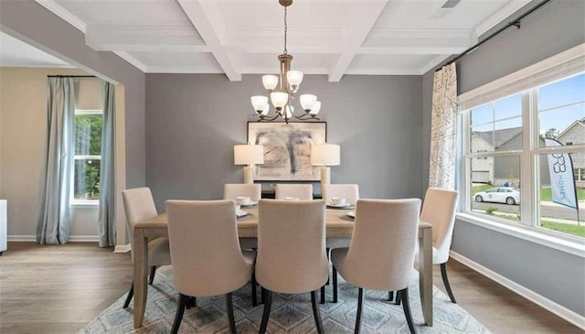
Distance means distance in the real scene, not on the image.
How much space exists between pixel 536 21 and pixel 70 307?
183 inches

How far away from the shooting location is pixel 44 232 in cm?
374

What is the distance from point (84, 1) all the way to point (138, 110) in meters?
1.66

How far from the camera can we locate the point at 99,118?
3.92 metres

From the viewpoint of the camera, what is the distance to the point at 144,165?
156 inches

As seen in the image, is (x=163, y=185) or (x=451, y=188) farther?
(x=163, y=185)

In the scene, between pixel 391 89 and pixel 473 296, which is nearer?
pixel 473 296

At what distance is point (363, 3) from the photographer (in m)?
2.11

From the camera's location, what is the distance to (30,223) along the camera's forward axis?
384 centimetres

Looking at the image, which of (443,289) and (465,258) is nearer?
(443,289)

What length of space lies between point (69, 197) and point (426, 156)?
5436mm

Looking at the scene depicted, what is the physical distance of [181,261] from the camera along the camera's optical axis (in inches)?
65.2

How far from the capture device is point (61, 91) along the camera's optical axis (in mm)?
3734

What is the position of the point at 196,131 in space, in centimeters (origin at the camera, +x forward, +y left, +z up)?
(398, 150, 56)

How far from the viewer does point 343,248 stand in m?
2.12

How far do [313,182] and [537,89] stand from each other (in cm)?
269

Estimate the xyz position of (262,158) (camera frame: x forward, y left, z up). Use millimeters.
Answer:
(3639, 423, 117)

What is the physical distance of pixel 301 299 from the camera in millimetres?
2248

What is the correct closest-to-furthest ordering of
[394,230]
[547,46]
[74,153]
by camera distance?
[394,230] → [547,46] → [74,153]

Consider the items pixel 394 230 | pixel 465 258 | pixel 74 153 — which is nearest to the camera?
pixel 394 230

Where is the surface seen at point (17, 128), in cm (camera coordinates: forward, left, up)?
(381, 409, 57)

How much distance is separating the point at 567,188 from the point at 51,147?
234 inches

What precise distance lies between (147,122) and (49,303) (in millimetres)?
2571
